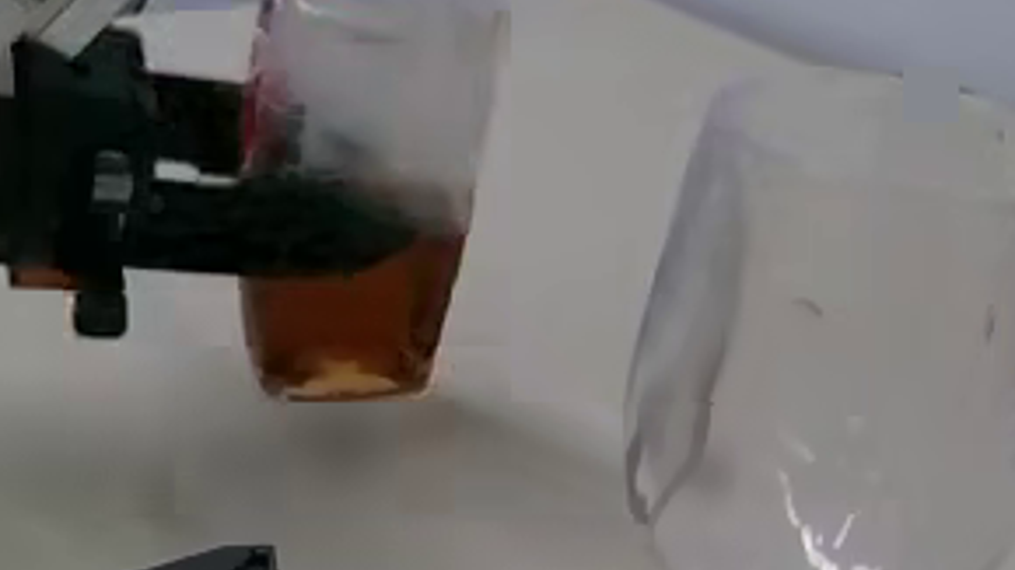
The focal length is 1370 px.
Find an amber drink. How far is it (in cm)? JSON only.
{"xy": [348, 316], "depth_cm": 38.3}
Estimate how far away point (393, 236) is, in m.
0.371
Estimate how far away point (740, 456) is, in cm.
19.8
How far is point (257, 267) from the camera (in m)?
0.355
